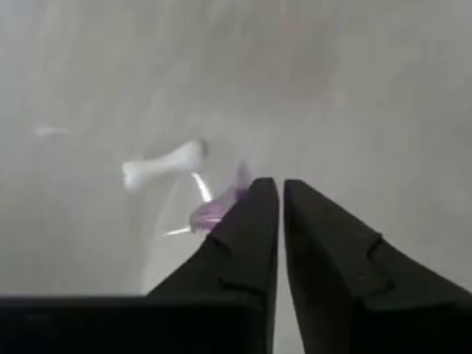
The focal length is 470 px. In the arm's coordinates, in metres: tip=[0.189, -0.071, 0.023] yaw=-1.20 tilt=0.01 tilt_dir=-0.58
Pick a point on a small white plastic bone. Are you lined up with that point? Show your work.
Small white plastic bone: pixel (182, 161)
Where the gripper would land: (272, 148)
Error right in the picture ~ -0.027 m
Error up in the picture ~ -0.003 m
Picture right, in the arm's axes = (cos(yaw), sin(yaw)) = (cos(-1.20), sin(-1.20)) = (0.362, -0.932)
Picture up, in the arm's axes = (-sin(yaw), cos(yaw)) = (0.932, 0.362)
Move = error right * picture right + error up * picture up = -0.027 * (0.362, -0.932) + (-0.003) * (0.932, 0.362) = (-0.013, 0.024) m
Target = tip + move = (0.189, -0.071) + (-0.013, 0.024) = (0.176, -0.047) m
Distance to move = sqrt((-0.013)**2 + 0.024**2) = 0.027 m
Lined up (within 0.02 m)? 0.027 >= 0.02, so no
